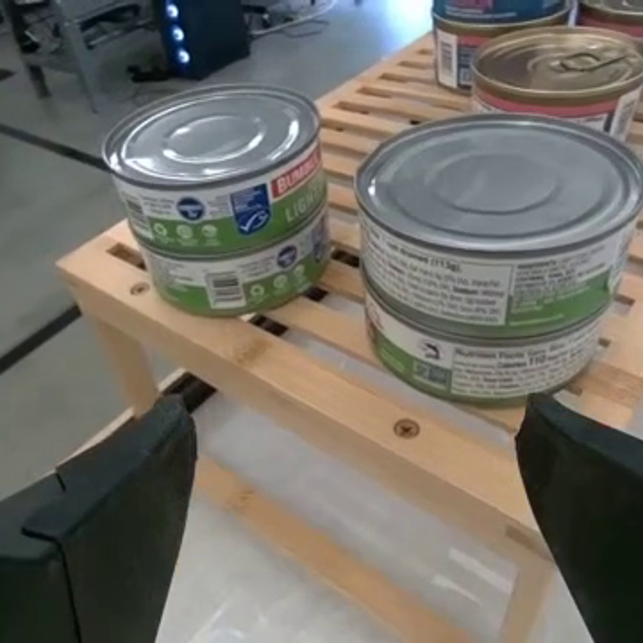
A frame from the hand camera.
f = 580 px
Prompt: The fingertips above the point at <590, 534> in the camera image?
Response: Yes.

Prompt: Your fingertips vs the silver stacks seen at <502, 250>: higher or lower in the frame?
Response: Lower.

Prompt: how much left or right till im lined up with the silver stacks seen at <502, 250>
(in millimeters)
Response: Right: 42 millimeters.

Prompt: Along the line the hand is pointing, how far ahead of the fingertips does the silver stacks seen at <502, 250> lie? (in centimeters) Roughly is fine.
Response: 5 centimeters.

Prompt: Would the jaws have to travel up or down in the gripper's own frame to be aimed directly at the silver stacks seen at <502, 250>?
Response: Up.

